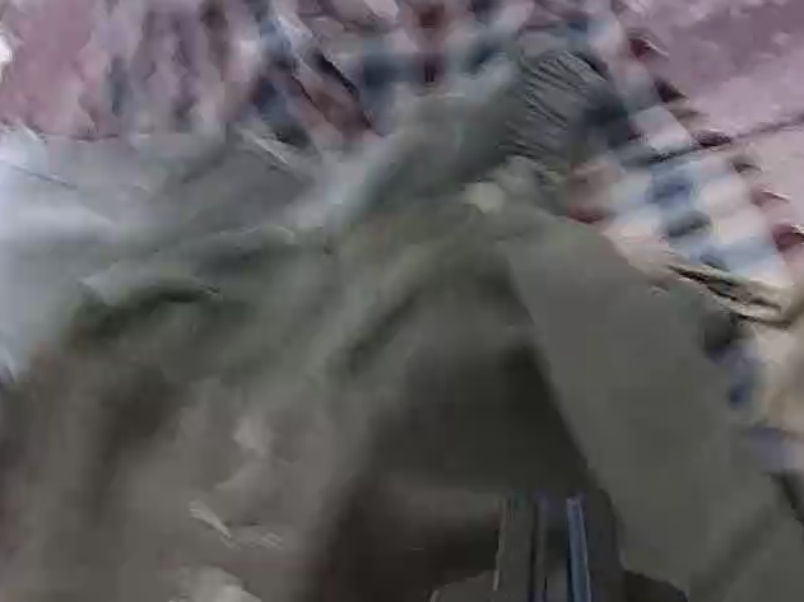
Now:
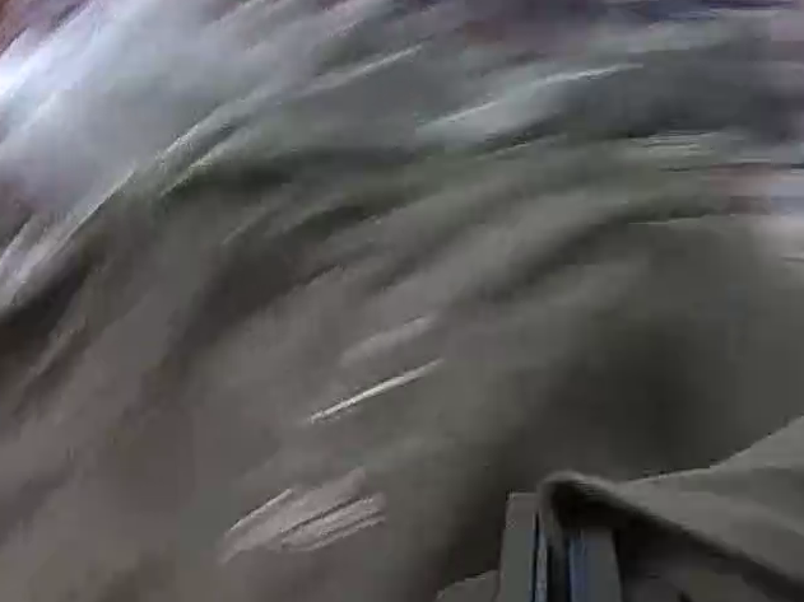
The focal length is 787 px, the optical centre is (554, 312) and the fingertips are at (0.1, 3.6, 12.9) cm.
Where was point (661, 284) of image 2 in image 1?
[511, 299]
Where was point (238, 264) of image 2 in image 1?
[139, 385]
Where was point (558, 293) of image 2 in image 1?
[415, 333]
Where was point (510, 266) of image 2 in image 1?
[370, 317]
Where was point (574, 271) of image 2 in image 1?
[427, 309]
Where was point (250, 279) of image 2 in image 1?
[152, 395]
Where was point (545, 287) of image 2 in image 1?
[403, 330]
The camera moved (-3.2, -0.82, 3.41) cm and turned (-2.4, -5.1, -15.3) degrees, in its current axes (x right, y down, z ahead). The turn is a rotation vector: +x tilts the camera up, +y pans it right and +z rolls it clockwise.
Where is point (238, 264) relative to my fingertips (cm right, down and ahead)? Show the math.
In image 1: (139, 385)
Lens distortion: too large to triangulate
Depth by eye ≈ 33.9 cm
Right of the camera ≈ -14.4 cm
Down from the camera ≈ -2.2 cm
From the fingertips = (right, down, depth) - fingertips = (-14.4, -2.2, 33.9) - (0.1, 3.6, 12.9) = (-14.5, -5.8, 21.0) cm
If I closed now, would that point be between the fingertips? no
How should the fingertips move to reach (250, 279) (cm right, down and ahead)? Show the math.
In image 1: (152, 395)
Lens distortion: too large to triangulate
Depth by eye ≈ 33.7 cm
Right of the camera ≈ -13.7 cm
Down from the camera ≈ -1.5 cm
From the fingertips = (right, down, depth) - fingertips = (-13.7, -1.5, 33.7) - (0.1, 3.6, 12.9) = (-13.8, -5.1, 20.8) cm
If I closed now, would that point be between the fingertips? no
